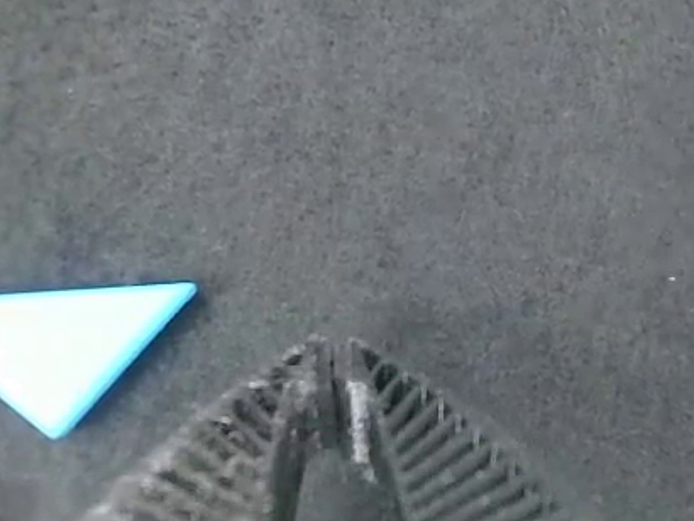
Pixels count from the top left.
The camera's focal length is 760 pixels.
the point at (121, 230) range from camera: 5.7 in.
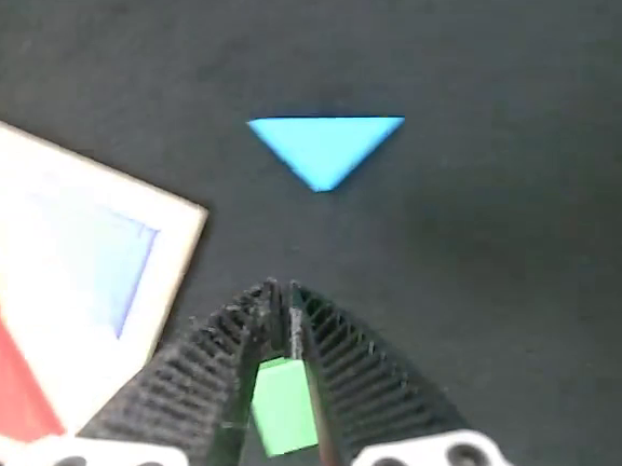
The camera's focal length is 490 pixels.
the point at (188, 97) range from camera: 6.5 in.
